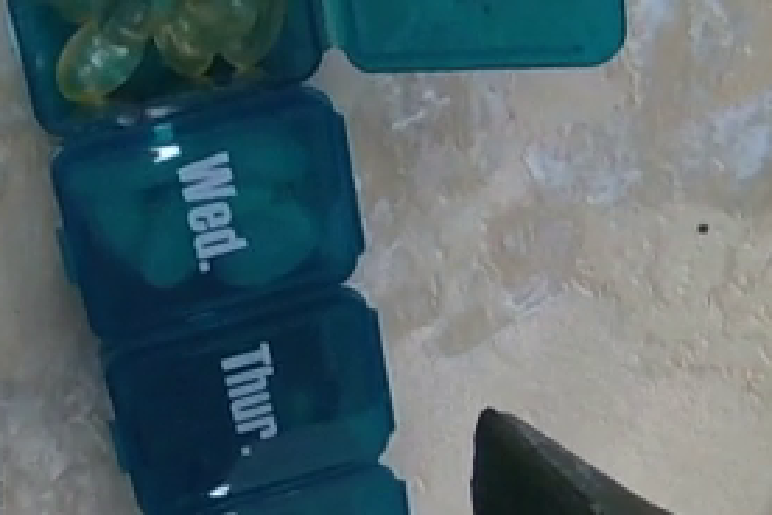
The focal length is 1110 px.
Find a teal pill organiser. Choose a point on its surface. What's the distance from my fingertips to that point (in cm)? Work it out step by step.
Where the fingertips would meet: pixel (232, 435), depth ~ 14.9 cm
Teal pill organiser: pixel (205, 208), depth ~ 14.5 cm
Ahead = object depth - fingertip depth = 14.5 - 14.9 = -0.4 cm
Right of the fingertips ~ -0.4 cm
Down from the fingertips ~ -3.0 cm
Total distance = sqrt(ahead**2 + right**2 + down**2) = sqrt((-0.4)**2 + (-0.4)**2 + (-3.0)**2) = 3.1 cm
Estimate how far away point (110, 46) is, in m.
0.141
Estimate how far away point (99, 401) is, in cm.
17.5
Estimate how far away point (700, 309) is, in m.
0.196
